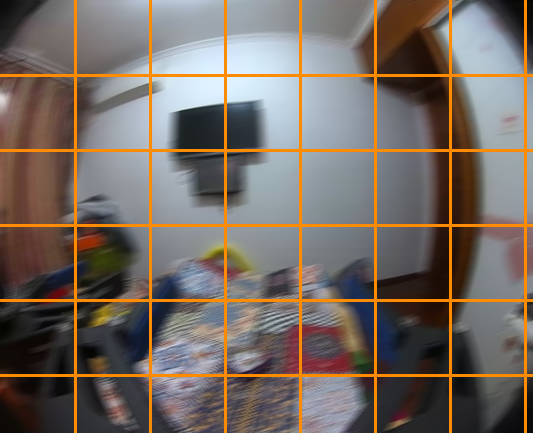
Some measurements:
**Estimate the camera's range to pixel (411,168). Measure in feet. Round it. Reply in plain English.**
Roughly 5 feet from the viewpoint.

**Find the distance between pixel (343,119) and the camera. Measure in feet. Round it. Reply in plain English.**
I'd say 5 feet.

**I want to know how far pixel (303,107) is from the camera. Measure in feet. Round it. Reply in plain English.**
Estimated at 5 feet.

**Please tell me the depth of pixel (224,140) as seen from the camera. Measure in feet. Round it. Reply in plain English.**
I'd estimate 5 feet.

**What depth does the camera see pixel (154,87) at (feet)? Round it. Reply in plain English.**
About 5 feet from the camera.

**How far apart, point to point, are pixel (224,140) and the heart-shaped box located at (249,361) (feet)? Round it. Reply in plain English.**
approx 5 feet

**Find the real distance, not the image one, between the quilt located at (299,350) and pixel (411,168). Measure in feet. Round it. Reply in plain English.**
That's roughly 6 feet.

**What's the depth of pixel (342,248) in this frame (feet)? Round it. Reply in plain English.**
6 feet from the camera.

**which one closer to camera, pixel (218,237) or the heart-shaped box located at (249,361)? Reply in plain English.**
The heart-shaped box located at (249,361) sits closer.

